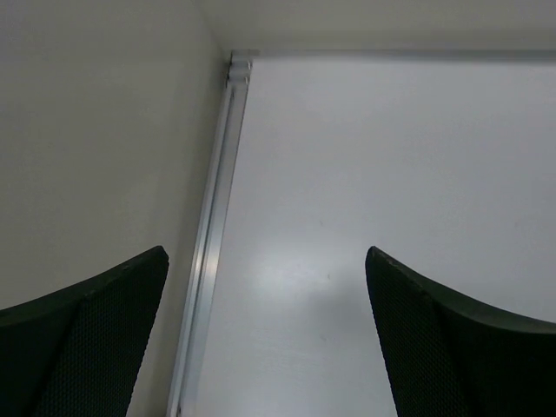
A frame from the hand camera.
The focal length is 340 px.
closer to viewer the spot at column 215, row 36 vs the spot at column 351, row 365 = the spot at column 351, row 365
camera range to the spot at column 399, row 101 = 21.9 in
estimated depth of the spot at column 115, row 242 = 15.6 in
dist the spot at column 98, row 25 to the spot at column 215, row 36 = 12.0 in
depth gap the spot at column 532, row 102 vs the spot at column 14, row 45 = 10.4 in
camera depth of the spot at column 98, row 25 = 13.0 in
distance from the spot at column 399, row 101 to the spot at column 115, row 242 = 18.6 in
